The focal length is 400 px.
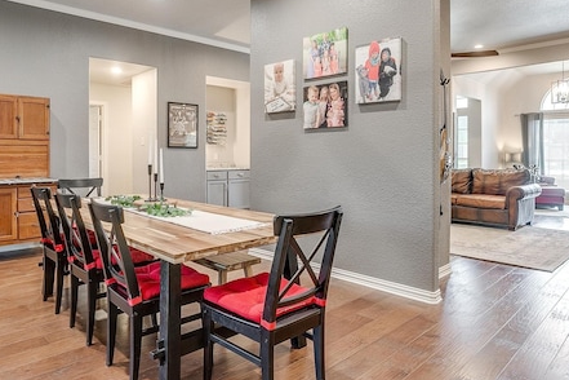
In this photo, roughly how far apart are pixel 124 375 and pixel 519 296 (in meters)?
2.88

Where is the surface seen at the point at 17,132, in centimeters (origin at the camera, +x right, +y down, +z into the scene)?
(-295, -64, 429)

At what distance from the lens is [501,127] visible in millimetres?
10733

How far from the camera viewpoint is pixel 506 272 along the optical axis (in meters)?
3.92

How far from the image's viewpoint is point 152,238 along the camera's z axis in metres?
1.88

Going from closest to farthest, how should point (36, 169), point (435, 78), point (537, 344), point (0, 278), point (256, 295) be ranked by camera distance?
point (256, 295) → point (537, 344) → point (435, 78) → point (0, 278) → point (36, 169)

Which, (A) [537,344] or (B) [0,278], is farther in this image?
(B) [0,278]

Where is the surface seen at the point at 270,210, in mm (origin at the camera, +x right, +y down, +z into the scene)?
(-153, 200, 4208)

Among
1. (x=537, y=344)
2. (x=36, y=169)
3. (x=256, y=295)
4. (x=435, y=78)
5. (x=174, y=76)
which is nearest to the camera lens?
(x=256, y=295)

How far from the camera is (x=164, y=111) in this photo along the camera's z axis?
5900 mm

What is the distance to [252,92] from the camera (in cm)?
428

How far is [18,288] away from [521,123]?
1116 cm

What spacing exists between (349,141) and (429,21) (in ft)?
3.65

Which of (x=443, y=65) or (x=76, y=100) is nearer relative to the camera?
(x=443, y=65)

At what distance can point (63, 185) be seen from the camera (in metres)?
3.57

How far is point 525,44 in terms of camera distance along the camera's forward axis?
6.85 metres

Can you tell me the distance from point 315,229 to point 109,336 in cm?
129

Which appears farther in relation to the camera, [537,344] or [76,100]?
[76,100]

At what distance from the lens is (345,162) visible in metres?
3.53

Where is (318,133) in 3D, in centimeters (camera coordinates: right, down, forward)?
(31, -53, 372)

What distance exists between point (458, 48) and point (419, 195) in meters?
5.31

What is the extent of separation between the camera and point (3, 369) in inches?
82.5

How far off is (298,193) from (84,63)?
3346 millimetres
